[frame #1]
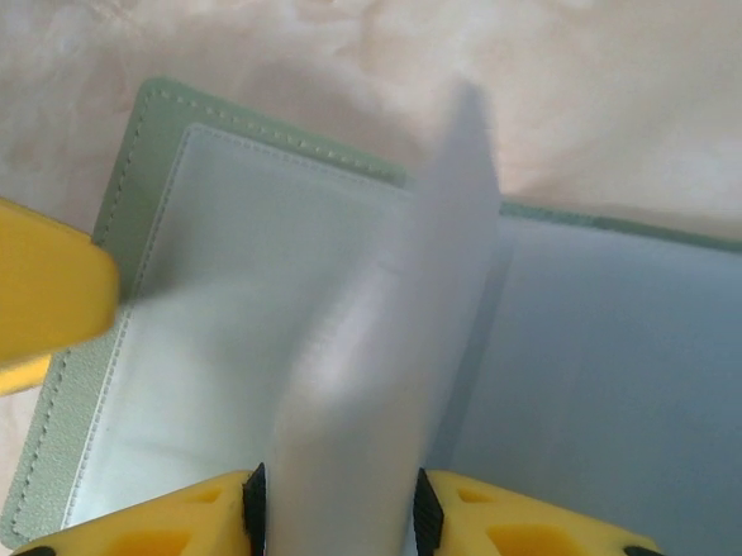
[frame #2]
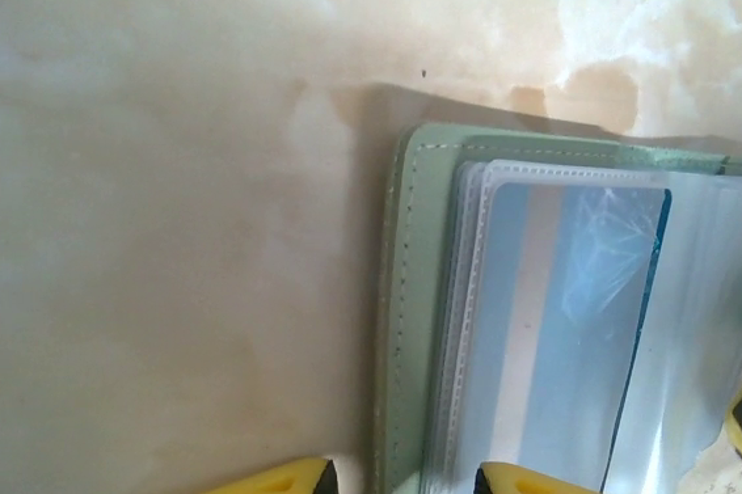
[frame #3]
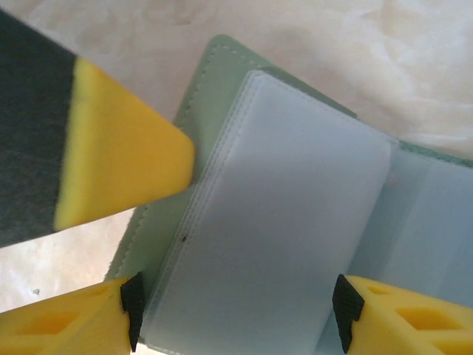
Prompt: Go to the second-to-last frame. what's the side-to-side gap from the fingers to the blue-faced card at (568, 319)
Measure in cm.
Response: right 3.5

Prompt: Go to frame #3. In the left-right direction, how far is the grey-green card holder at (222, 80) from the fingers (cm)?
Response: left 0.5

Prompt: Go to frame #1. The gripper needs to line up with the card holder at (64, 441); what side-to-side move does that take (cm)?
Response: left 7.1

